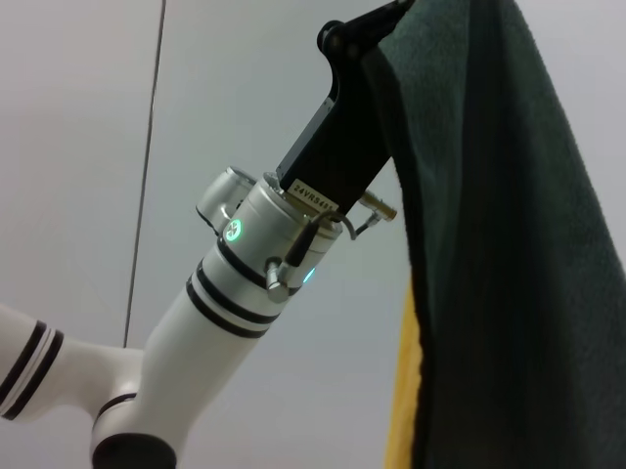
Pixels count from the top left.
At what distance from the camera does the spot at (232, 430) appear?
About 759 mm

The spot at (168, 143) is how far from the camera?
About 822 mm

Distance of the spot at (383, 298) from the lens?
About 856 mm

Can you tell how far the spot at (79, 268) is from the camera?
About 757 mm

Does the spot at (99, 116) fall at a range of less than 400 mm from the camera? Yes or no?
No

